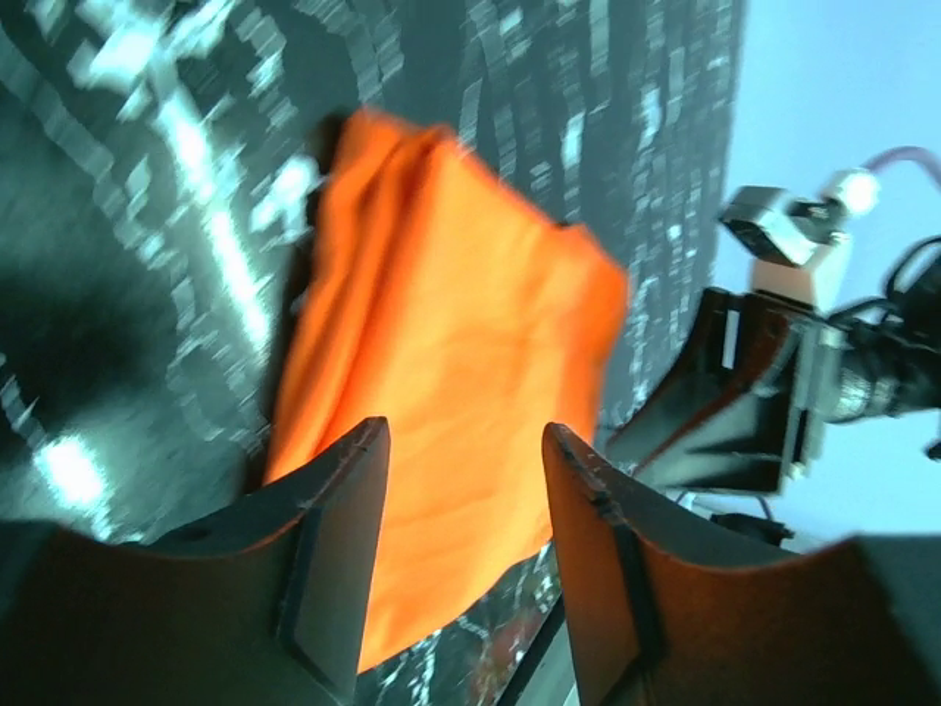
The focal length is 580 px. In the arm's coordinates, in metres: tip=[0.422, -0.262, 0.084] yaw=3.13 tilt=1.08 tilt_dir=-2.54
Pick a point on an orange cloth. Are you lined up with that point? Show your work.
Orange cloth: at (441, 324)
Going straight down, the gripper lands at: (316, 386)
Error right in the picture ≈ 0.056 m
Error up in the picture ≈ 0.009 m
Picture right, in the arm's axes = (cos(yaw), sin(yaw)) = (cos(3.13), sin(3.13)) = (-1.000, 0.012)
Picture up, in the arm's axes = (-sin(yaw), cos(yaw)) = (-0.012, -1.000)
Move = error right · picture right + error up · picture up = 0.056 · (-1.000, 0.012) + 0.009 · (-0.012, -1.000) = (-0.056, -0.008) m
Target = tip + move = (0.422, -0.262) + (-0.056, -0.008) = (0.366, -0.270) m
Length of the move = √((-0.056)² + (-0.008)²) = 0.057 m
Lined up (within 0.02 m)? 0.057 ≥ 0.02, so no
